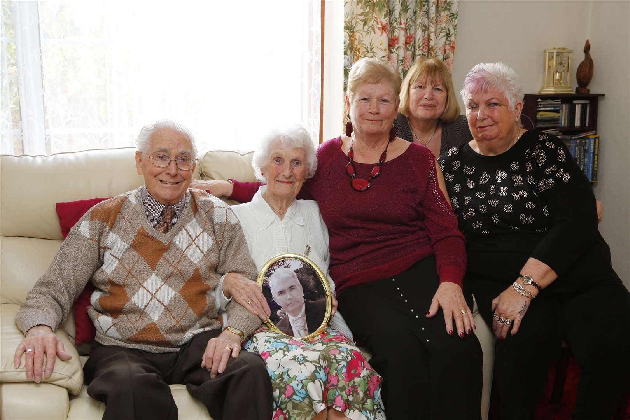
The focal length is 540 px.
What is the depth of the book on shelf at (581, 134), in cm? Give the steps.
Endpoints: (570, 137), (596, 131)
Real size ~ 17.8 cm
Apparent size = sqrt((596 - 570)**2 + (137 - 131)**2) = 27 px
Distance from the camera = focal length * real size / apparent size = 540 * 17.8 / 27 = 356.0 cm
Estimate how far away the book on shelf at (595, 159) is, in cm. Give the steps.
Endpoints: (596, 135), (593, 183)
Real size ~ 33.0 cm
Apparent size = sqrt((596 - 593)**2 + (183 - 135)**2) = 48 px
Distance from the camera = focal length * real size / apparent size = 540 * 33.0 / 48 = 371.2 cm
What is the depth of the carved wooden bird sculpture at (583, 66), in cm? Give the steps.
Endpoints: (589, 39), (578, 93)
Real size ~ 36.7 cm
Apparent size = sqrt((589 - 578)**2 + (93 - 39)**2) = 55 px
Distance from the camera = focal length * real size / apparent size = 540 * 36.7 / 55 = 360.3 cm
